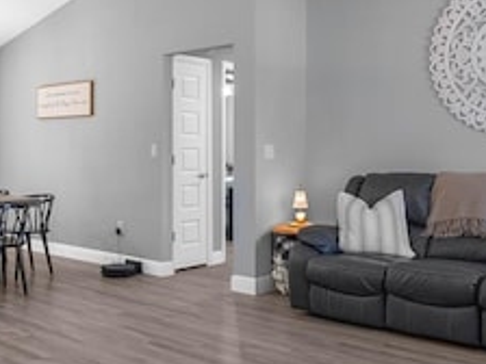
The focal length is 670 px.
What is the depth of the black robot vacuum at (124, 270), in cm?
615.0
